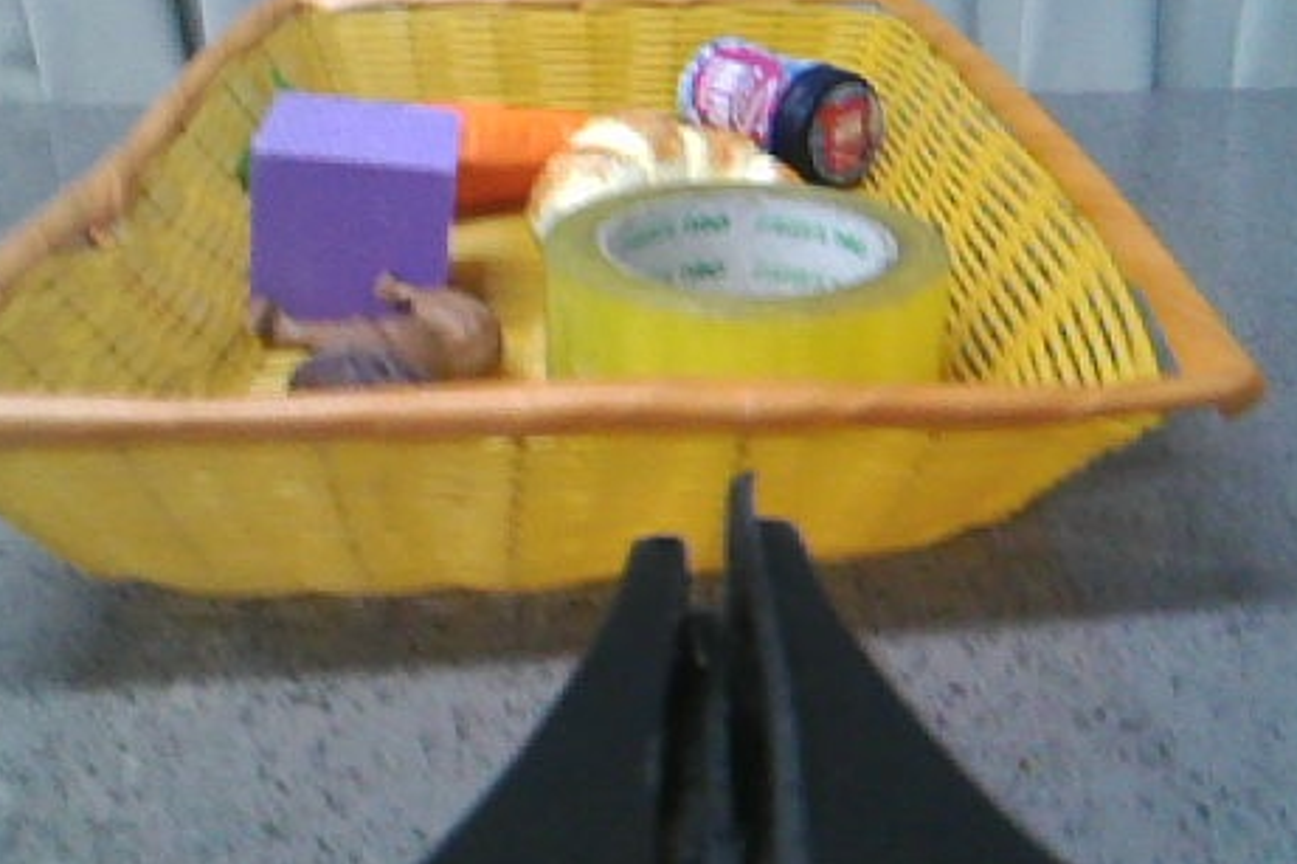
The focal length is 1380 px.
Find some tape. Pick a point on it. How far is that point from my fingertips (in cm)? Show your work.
Where the fingertips would meet: pixel (727, 637), depth ≈ 11.7 cm
Tape: pixel (634, 319), depth ≈ 33.5 cm
Forward = object depth - fingertip depth = 33.5 - 11.7 = 21.8 cm
Right of the fingertips ≈ -1.7 cm
Down from the fingertips ≈ -1.7 cm
Distance = sqrt(forward^2 + right^2 + down^2) = sqrt(21.8^2 + (-1.7)^2 + (-1.7)^2) = 21.9 cm
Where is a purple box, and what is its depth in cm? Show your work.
Position in the image: (353, 178)
Edge pixels: (250, 200), (452, 215)
Apparent size = sqrt((452 - 250)^2 + (215 - 200)^2) = 203 px
Physical size ≈ 6.0 cm
Distance = focal length * physical size / apparent size = 1380 * 6.0 / 203 = 40.8 cm
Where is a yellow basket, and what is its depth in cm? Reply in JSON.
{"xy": [122, 485], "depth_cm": 28.7}
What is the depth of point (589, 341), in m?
0.346
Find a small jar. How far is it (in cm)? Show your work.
Position in the image: (808, 113)
Edge pixels: (693, 57), (877, 149)
Apparent size = sqrt((877 - 693)^2 + (149 - 57)^2) = 206 px
Physical size ≈ 8.7 cm
Distance = focal length * physical size / apparent size = 1380 * 8.7 / 206 = 58.3 cm
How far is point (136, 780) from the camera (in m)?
0.267
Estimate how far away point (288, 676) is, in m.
0.296
